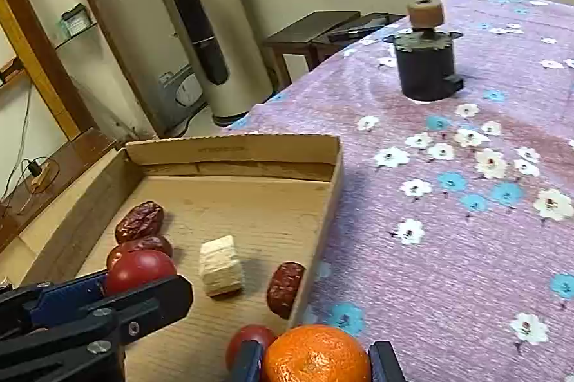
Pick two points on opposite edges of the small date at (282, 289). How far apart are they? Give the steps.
Real size ≈ 3.0 cm
Endpoints: (275, 313), (291, 262)
Apparent size = √((291 - 275)² + (313 - 262)²) = 53 px
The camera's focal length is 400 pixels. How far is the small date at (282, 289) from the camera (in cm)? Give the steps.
Depth = focal length × real size / apparent size = 400 × 3.0 / 53 = 22.6 cm
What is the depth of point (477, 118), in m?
0.31
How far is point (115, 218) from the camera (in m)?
0.32
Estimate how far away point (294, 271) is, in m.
0.23
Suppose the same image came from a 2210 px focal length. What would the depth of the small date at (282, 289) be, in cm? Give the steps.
Depth = focal length × real size / apparent size = 2210 × 3.0 / 53 = 125.1 cm
